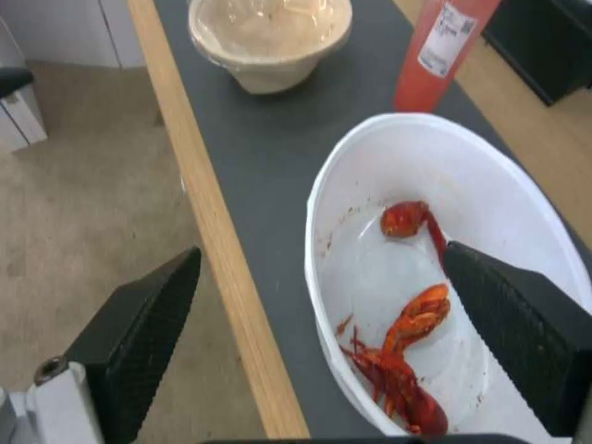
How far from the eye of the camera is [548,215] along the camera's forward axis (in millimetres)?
269

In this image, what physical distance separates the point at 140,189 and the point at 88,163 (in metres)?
0.23

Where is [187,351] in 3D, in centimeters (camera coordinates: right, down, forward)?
(-38.7, 33.7, 105.3)

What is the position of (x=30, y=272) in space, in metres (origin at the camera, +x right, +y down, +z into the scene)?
(-0.929, 0.122, 1.028)

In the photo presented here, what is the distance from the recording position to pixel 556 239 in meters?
0.26

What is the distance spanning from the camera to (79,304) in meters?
1.01

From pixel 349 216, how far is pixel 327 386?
141 millimetres

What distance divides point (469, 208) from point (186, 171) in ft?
1.04

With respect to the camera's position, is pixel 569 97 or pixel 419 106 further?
pixel 569 97

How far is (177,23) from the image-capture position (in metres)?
0.44

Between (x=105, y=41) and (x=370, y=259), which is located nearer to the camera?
(x=370, y=259)

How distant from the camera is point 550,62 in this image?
18.64 inches

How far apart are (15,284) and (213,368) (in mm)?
710

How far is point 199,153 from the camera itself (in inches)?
14.20

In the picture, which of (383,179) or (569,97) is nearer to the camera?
(383,179)

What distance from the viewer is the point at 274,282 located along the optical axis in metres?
0.31

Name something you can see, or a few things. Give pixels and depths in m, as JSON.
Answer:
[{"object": "red shellfish scraps", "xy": [401, 357], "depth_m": 0.284}, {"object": "white bowl", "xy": [493, 179], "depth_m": 0.295}]

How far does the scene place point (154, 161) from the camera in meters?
1.25
